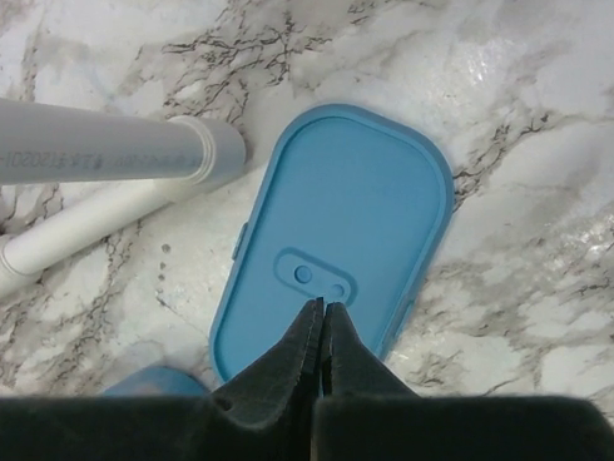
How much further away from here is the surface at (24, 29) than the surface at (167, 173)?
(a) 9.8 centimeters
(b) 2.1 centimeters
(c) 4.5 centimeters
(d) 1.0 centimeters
(a)
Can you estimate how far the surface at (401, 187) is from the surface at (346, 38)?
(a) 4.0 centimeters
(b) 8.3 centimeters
(b)
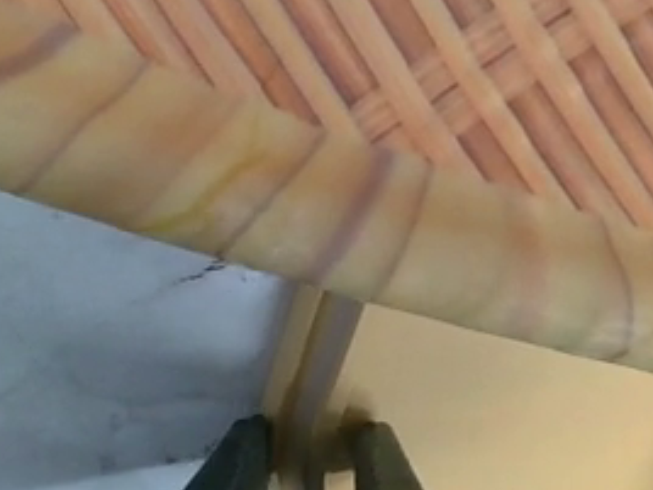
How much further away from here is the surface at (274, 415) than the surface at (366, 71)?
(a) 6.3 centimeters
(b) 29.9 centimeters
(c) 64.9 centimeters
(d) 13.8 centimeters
(a)
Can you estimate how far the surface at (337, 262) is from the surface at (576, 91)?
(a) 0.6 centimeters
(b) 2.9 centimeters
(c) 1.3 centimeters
(b)
